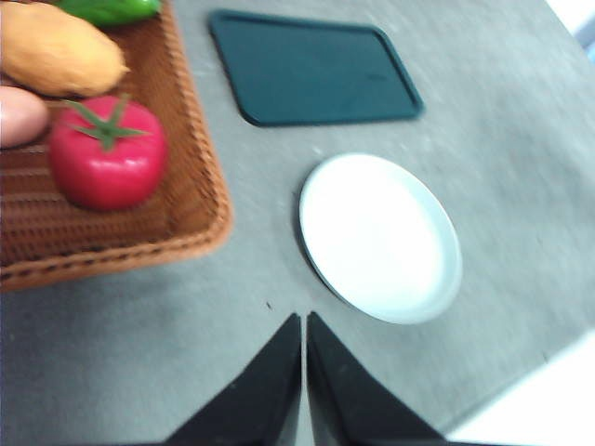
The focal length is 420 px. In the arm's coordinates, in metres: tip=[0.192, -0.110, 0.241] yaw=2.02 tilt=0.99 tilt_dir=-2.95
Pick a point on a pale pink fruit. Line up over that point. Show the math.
Pale pink fruit: pixel (19, 112)
Where the gripper would land: (192, 431)
Gap right in the picture ≈ -0.157 m
Gap up in the picture ≈ 0.190 m
Picture right, in the arm's axes = (cos(yaw), sin(yaw)) = (cos(2.02), sin(2.02)) = (-0.434, 0.901)
Picture up, in the arm's axes = (-sin(yaw), cos(yaw)) = (-0.901, -0.434)
Move = gap right × picture right + gap up × picture up = -0.157 × (-0.434, 0.901) + 0.190 × (-0.901, -0.434) = (-0.103, -0.224) m
New position = tip + move = (0.192, -0.110) + (-0.103, -0.224) = (0.089, -0.334) m
Distance to move = √((-0.103)² + (-0.224)²) = 0.247 m
Lined up already (within 0.02 m)? 0.247 ≥ 0.02, so no
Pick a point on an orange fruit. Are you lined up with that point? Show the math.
Orange fruit: pixel (58, 51)
Where the gripper would land: (192, 431)
Gap right in the picture ≈ -0.145 m
Gap up in the picture ≈ 0.239 m
Picture right, in the arm's axes = (cos(yaw), sin(yaw)) = (cos(2.02), sin(2.02)) = (-0.434, 0.901)
Picture up, in the arm's axes = (-sin(yaw), cos(yaw)) = (-0.901, -0.434)
Move = gap right × picture right + gap up × picture up = -0.145 × (-0.434, 0.901) + 0.239 × (-0.901, -0.434) = (-0.152, -0.234) m
New position = tip + move = (0.192, -0.110) + (-0.152, -0.234) = (0.040, -0.344) m
Distance to move = √((-0.152)² + (-0.234)²) = 0.279 m
Lined up (within 0.02 m)? 0.279 ≥ 0.02, so no
